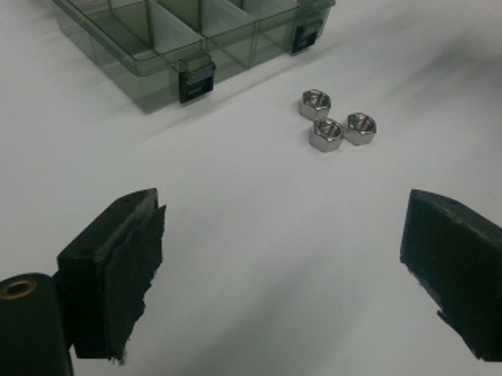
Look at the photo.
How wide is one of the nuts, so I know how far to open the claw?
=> 0.9 inches
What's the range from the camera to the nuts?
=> 9.3 inches
